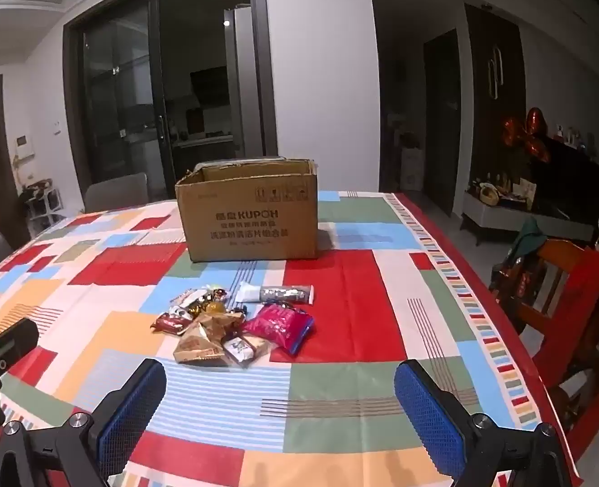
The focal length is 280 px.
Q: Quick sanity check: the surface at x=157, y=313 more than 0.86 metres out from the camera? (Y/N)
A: N
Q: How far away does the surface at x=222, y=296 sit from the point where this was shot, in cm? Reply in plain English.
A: In this image, the depth of the surface at x=222, y=296 is roughly 38.3 centimetres.
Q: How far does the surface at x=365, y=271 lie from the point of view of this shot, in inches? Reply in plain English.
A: The surface at x=365, y=271 sits 17.6 inches from the camera.
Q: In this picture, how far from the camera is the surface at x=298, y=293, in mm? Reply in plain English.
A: The surface at x=298, y=293 is at a depth of 377 millimetres.
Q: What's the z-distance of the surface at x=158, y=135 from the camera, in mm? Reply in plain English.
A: The surface at x=158, y=135 lies at roughly 1611 millimetres from the camera.
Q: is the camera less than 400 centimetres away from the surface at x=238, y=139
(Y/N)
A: Y
